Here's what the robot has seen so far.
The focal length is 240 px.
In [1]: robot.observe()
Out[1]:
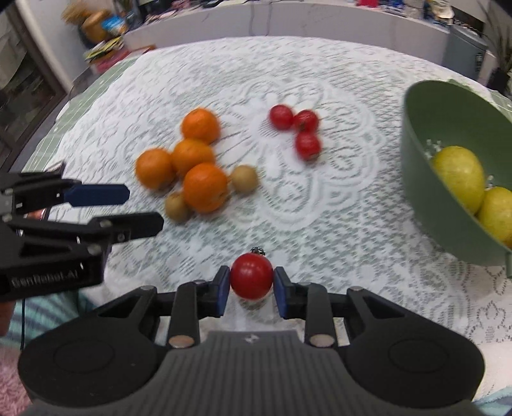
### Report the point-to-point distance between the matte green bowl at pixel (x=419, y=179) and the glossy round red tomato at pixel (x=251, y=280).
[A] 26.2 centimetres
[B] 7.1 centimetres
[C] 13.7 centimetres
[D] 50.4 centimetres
[C] 13.7 centimetres

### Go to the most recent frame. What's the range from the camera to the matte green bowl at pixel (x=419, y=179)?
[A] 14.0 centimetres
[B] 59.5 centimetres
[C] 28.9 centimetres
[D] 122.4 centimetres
[A] 14.0 centimetres

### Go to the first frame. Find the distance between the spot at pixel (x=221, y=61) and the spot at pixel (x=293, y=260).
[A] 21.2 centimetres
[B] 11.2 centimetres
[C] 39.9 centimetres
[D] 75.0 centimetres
[C] 39.9 centimetres

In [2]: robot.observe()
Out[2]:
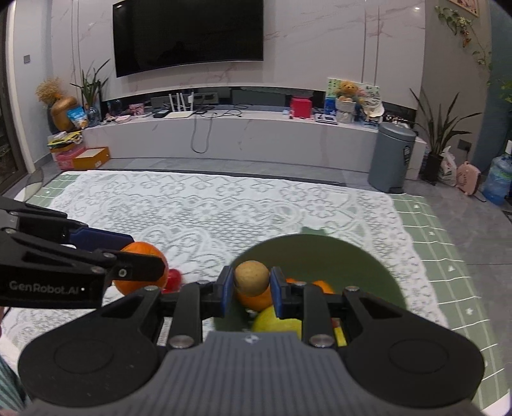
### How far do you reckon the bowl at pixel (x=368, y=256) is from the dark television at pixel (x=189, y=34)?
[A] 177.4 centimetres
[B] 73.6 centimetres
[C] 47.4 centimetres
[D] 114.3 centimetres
[A] 177.4 centimetres

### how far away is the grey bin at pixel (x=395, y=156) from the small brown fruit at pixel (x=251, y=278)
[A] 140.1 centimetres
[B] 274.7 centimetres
[A] 140.1 centimetres

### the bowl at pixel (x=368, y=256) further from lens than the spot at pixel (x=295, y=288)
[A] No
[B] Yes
[B] Yes

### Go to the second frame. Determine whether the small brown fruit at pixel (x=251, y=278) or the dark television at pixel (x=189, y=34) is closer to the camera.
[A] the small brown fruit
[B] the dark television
[A] the small brown fruit

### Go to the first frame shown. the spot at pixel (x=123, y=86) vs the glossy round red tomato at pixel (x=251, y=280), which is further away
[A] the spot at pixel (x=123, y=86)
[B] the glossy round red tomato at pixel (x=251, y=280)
[A] the spot at pixel (x=123, y=86)

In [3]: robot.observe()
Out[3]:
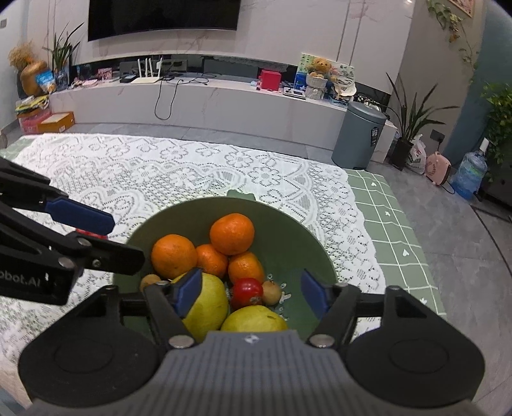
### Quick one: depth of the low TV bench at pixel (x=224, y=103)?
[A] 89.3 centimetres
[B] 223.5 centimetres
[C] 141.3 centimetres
[C] 141.3 centimetres

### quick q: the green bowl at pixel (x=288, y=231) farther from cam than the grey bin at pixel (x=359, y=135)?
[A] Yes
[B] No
[B] No

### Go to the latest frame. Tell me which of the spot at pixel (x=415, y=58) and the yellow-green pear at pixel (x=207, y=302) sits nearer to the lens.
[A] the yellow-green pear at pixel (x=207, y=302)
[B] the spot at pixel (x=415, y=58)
[A] the yellow-green pear at pixel (x=207, y=302)

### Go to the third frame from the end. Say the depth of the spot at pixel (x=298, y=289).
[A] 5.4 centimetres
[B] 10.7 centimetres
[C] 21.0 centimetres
[B] 10.7 centimetres

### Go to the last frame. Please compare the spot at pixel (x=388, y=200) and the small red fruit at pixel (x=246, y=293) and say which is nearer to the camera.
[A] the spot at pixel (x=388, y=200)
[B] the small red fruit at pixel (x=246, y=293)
[B] the small red fruit at pixel (x=246, y=293)

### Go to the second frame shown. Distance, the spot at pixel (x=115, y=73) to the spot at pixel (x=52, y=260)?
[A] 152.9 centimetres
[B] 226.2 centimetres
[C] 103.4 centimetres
[B] 226.2 centimetres

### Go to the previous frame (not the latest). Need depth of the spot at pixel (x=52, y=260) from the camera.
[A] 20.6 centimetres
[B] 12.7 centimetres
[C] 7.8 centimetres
[C] 7.8 centimetres

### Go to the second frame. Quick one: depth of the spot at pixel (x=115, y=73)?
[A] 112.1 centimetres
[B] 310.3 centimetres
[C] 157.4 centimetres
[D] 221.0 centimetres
[C] 157.4 centimetres

